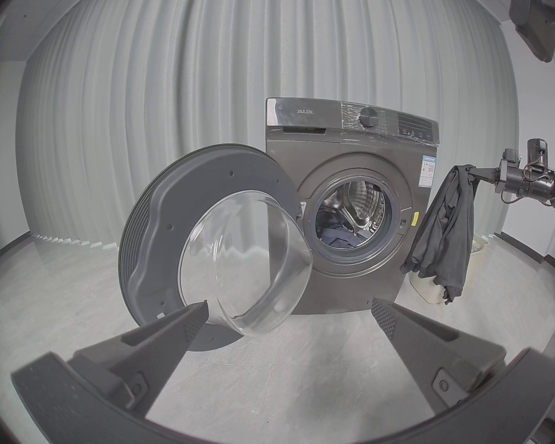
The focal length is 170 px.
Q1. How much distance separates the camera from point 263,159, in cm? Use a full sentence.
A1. From the viewpoint of this photo, point 263,159 is 32.8 centimetres away.

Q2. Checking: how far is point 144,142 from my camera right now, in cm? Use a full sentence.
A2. Point 144,142 sits 89.0 centimetres from the camera.

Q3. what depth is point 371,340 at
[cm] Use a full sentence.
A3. Along the camera's viewing axis, point 371,340 is 57.9 centimetres out.

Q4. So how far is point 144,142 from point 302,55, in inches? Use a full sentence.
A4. Measured point to point, point 144,142 and point 302,55 are 42.9 inches apart.

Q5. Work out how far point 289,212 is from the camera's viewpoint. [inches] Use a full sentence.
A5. Point 289,212 appears at a camera distance of 17.8 inches.

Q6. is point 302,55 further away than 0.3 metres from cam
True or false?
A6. True

